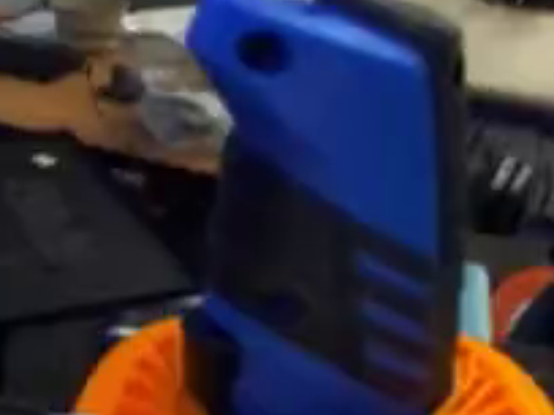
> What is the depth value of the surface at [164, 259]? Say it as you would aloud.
Thirty-five inches
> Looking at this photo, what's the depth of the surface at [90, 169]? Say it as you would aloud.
Forty-two inches
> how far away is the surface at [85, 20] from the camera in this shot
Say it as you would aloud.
Seventy-one inches
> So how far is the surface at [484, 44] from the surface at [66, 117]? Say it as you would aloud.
Forty-eight inches
